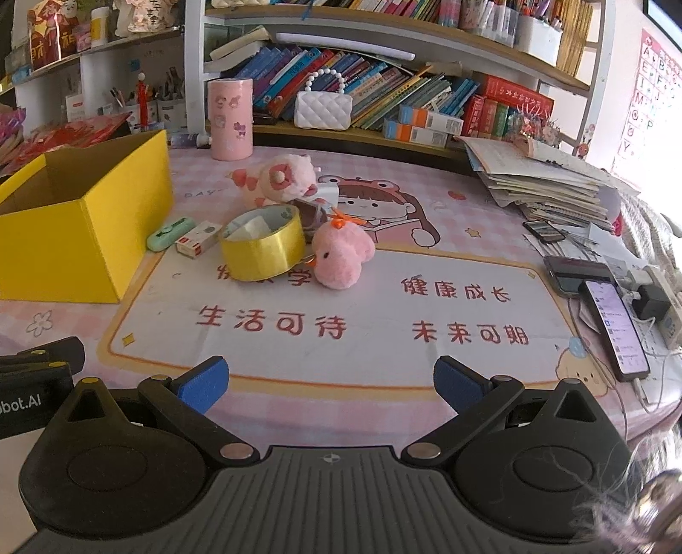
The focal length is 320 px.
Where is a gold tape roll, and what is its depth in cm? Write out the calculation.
Position in the image: (264, 249)
Endpoints: (221, 253), (303, 233)
Span in pixels = √((303 − 221)² + (253 − 233)²) = 84 px
Real span ≈ 8.4 cm
Distance = focal length × real span / span in pixels = 320 × 8.4 / 84 = 32.0 cm
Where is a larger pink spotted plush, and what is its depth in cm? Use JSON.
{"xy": [279, 179], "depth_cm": 32.6}
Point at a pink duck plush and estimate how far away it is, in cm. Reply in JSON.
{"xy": [341, 256], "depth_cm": 30.2}
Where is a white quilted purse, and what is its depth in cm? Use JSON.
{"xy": [323, 109], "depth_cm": 62.2}
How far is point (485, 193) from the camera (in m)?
0.590
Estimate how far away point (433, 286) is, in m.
0.343
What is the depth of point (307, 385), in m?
0.239
